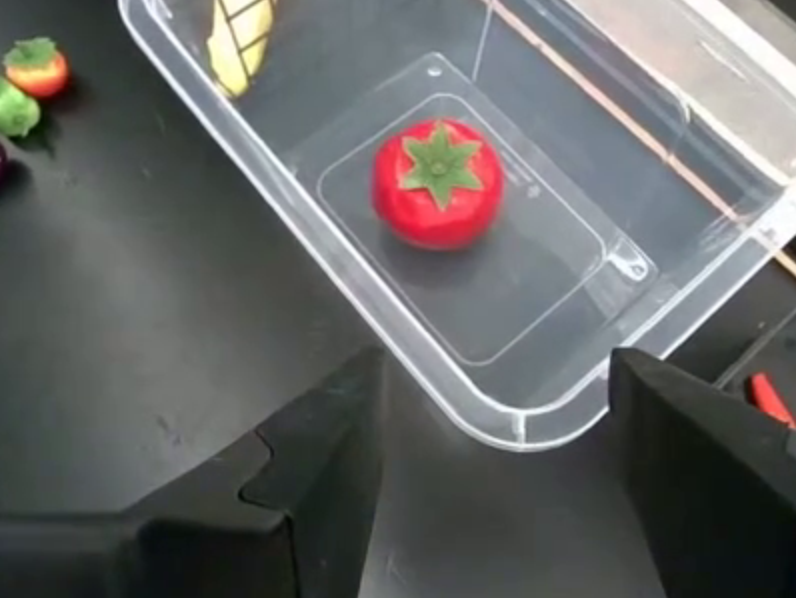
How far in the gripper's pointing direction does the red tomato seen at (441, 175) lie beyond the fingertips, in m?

0.229 meters in the pointing direction.

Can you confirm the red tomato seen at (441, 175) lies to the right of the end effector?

no

